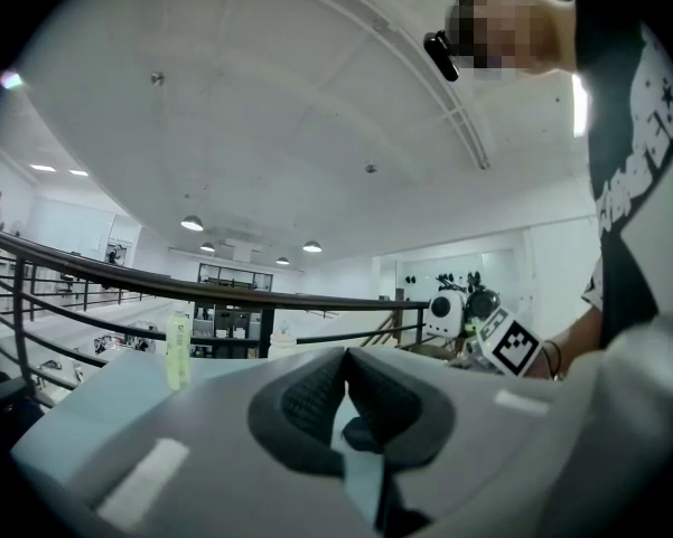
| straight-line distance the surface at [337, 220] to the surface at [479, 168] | 4.25 meters |
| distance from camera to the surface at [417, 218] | 3.48 meters |
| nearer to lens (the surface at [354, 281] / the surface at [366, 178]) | The surface at [366, 178] |
